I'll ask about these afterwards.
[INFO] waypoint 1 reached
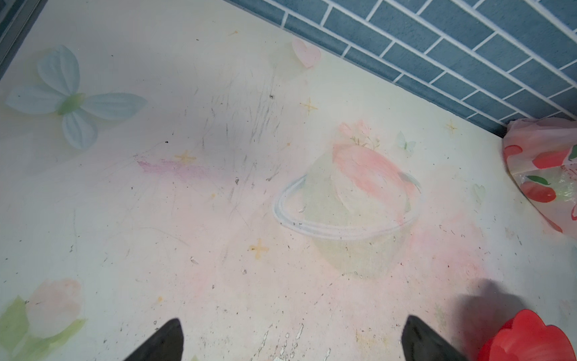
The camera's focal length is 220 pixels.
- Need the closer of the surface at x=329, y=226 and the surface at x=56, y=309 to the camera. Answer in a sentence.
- The surface at x=56, y=309 is in front.
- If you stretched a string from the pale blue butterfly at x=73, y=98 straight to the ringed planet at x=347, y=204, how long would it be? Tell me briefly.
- 35.7 centimeters or so.
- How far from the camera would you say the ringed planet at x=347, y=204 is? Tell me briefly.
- Looks like 33.7 centimeters.
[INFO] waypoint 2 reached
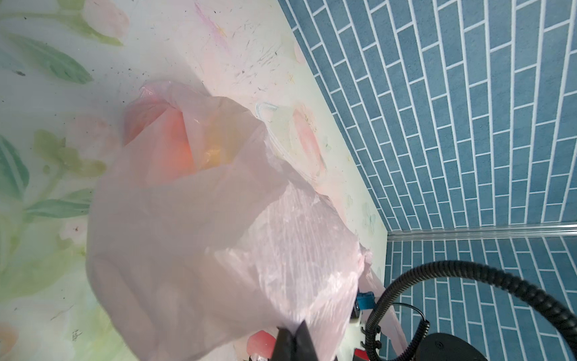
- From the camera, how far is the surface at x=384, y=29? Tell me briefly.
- Around 56.2 centimeters.
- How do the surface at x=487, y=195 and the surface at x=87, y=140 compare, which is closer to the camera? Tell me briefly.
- The surface at x=87, y=140, I think.
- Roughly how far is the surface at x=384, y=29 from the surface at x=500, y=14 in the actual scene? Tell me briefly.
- Looks like 22.0 centimeters.
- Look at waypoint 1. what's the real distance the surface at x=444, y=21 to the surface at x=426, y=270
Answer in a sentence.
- It's about 37.1 centimeters.
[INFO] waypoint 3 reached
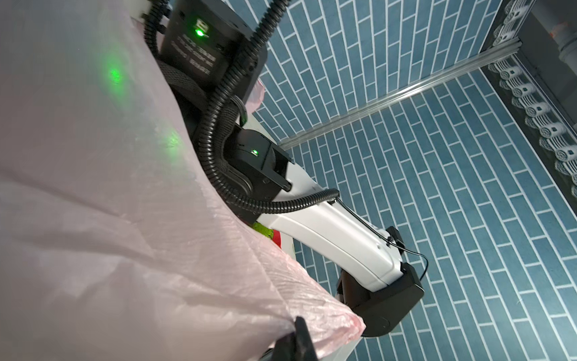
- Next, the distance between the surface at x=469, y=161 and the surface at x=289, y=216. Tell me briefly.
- About 83.2 centimeters.
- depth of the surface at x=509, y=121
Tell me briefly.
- 76.5 centimeters.
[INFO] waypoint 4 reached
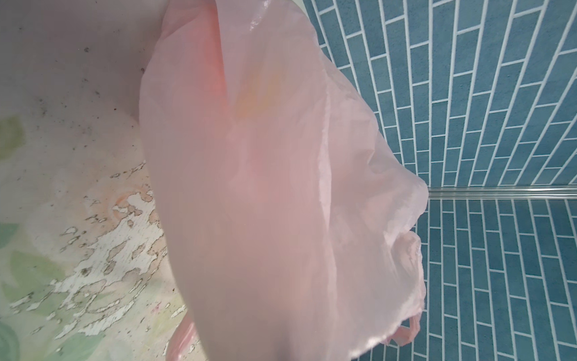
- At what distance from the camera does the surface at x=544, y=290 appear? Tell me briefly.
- Roughly 62.3 centimeters from the viewpoint.
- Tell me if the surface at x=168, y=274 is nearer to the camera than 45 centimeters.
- yes
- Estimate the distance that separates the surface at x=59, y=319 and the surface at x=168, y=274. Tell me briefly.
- Approximately 7.6 centimeters.
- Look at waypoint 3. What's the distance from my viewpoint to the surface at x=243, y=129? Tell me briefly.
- Somewhere near 23.9 centimeters.
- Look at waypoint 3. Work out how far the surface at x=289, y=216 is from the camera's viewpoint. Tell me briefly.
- About 23.2 centimeters from the camera.
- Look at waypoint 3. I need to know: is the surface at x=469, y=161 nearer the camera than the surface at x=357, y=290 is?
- no
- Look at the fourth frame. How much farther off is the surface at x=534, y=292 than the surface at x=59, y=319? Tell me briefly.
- Close to 48.0 centimeters.
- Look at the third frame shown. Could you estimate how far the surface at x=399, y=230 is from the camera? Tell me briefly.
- 79.1 centimeters.
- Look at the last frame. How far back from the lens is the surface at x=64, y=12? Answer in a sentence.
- It's 16.7 centimeters away.
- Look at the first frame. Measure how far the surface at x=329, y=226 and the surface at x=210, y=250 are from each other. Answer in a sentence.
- It's about 16.2 centimeters.
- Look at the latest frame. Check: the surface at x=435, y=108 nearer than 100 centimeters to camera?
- yes
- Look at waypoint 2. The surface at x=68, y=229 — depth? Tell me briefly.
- Close to 20.7 centimeters.
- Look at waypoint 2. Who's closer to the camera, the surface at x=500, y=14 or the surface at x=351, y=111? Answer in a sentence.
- Pretty sure it's the surface at x=500, y=14.
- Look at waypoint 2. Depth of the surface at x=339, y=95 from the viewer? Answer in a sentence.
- I'd estimate 71.1 centimeters.
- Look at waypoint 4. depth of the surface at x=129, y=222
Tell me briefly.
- Maybe 19.0 centimeters.
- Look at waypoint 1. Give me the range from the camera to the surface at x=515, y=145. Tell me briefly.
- Maybe 50.0 centimeters.
